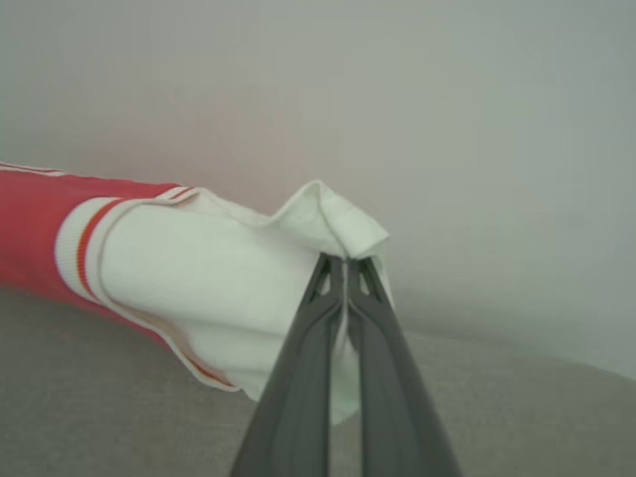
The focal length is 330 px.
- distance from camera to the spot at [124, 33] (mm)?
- 294mm
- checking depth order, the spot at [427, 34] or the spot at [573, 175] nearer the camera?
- The spot at [427, 34]
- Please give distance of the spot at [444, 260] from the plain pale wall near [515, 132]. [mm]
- 165mm
